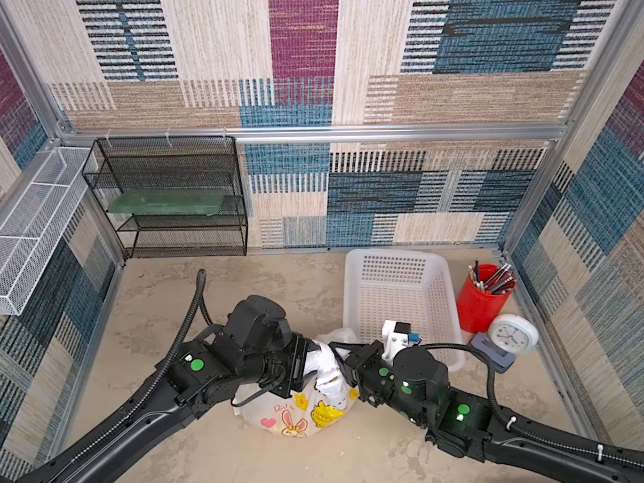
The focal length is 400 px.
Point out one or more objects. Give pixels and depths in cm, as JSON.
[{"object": "pens in cup", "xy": [502, 280], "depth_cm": 97.0}, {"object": "red pen cup", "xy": [480, 310], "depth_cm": 98.7}, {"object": "white round clock", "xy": [516, 334], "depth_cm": 96.2}, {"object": "black wire mesh shelf", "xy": [167, 194], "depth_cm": 108.2}, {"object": "green board on shelf", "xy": [148, 202], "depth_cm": 98.9}]
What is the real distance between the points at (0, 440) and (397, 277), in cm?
96.2
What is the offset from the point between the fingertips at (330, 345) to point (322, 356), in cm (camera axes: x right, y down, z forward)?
-1.7, 1.2, -5.0
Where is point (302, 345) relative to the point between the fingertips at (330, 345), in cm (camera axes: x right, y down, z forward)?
-5.0, -1.4, -10.5
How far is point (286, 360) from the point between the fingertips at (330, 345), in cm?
14.5
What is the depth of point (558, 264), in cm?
103.9
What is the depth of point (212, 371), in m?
0.483
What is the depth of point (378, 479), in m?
0.825
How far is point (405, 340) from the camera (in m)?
0.696
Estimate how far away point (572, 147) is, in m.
0.978
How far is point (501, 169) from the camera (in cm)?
107.4
